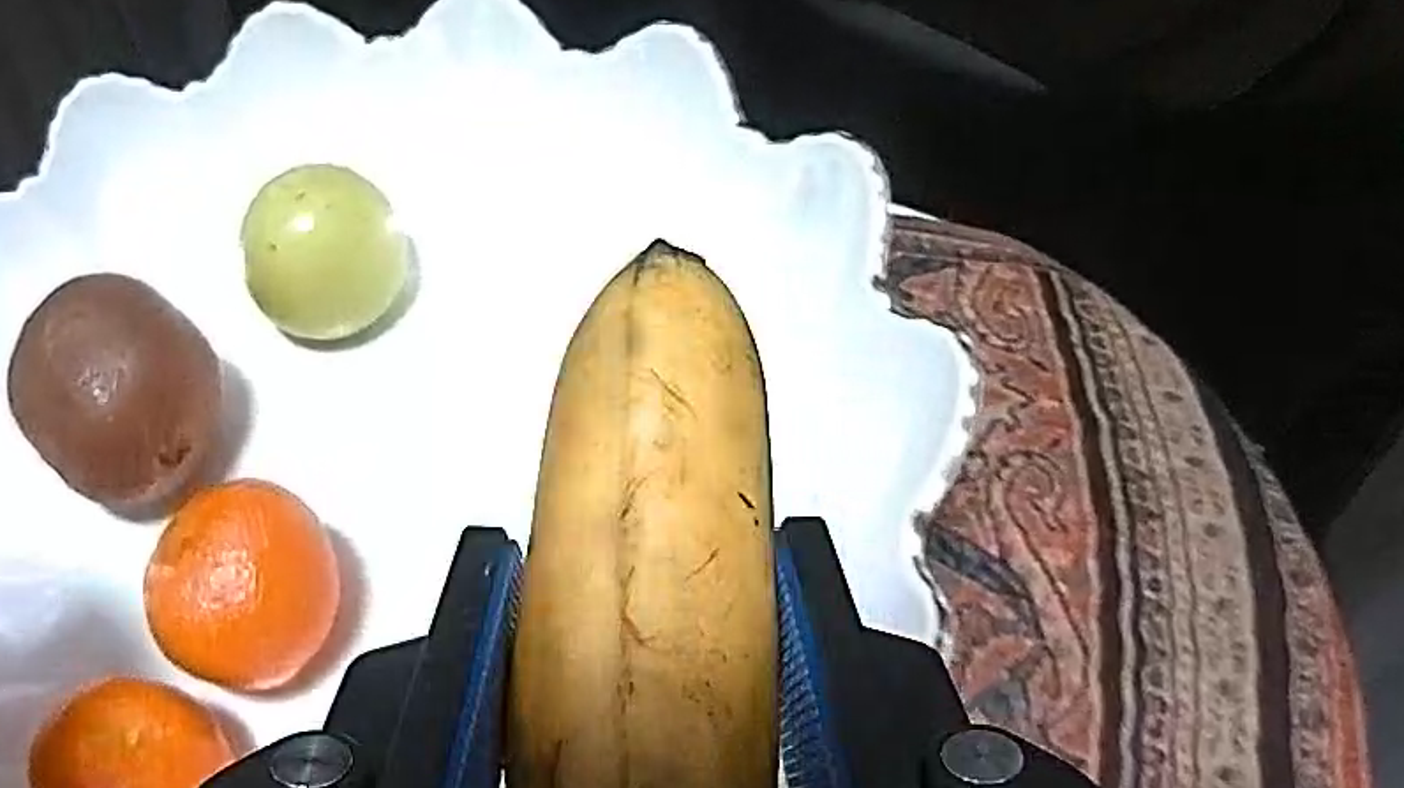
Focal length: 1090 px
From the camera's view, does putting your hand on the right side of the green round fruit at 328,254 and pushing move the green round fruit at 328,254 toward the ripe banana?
No.

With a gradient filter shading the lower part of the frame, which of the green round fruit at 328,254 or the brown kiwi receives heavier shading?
The brown kiwi.

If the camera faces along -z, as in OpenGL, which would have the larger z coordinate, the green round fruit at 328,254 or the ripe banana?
The ripe banana.

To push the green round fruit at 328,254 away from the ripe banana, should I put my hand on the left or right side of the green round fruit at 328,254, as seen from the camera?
Right.

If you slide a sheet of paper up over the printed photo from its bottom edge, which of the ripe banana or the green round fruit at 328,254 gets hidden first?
The ripe banana.

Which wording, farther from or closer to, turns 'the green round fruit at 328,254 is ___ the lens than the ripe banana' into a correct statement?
Farther from.

